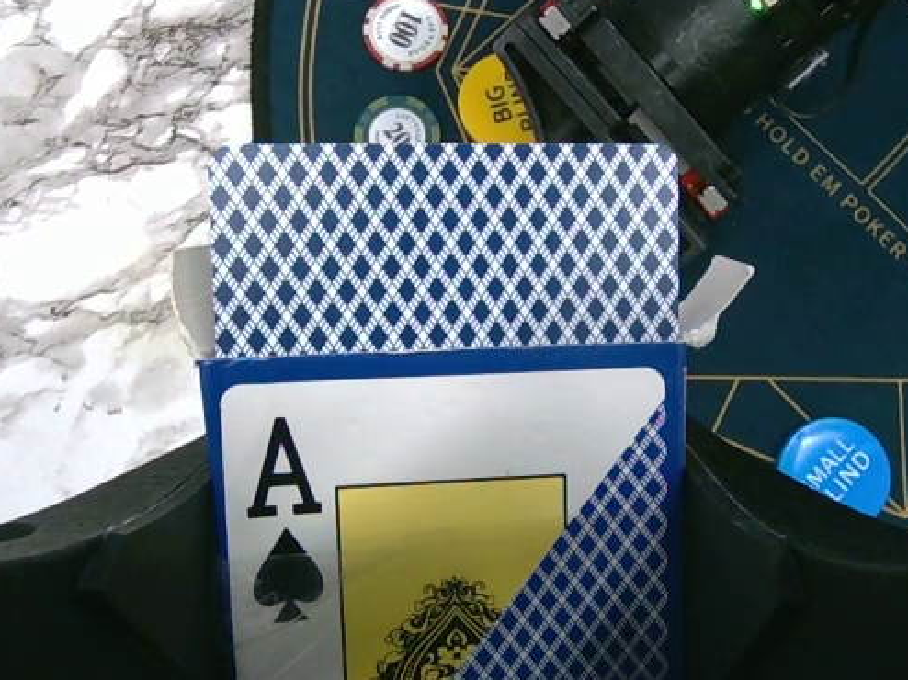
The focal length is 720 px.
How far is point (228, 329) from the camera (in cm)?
9.3
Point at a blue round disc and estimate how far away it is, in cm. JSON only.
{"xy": [835, 456], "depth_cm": 31.7}
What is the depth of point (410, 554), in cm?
9.5
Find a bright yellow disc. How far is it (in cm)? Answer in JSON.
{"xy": [491, 107], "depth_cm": 33.6}
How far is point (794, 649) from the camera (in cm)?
6.5
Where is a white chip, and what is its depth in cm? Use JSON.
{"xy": [407, 28], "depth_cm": 34.2}
